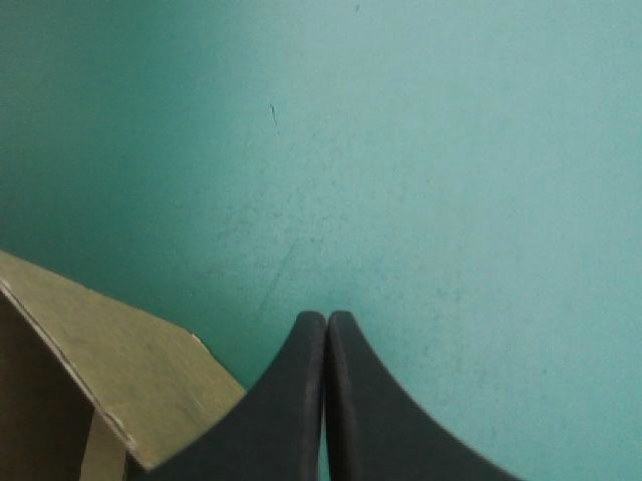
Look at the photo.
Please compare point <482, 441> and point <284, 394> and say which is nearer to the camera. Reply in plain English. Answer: Point <284, 394> is closer.
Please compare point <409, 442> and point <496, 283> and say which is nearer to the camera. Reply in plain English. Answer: Point <409, 442> is closer.
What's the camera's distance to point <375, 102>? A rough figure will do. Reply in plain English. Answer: Point <375, 102> sits about 309 mm away.
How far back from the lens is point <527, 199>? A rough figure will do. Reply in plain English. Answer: Somewhere near 294 mm.
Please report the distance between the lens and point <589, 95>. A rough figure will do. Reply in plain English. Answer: It's 306 mm away.
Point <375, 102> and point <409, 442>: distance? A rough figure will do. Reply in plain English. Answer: Around 262 mm.
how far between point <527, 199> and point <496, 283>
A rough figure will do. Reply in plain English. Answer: That's roughly 53 mm.
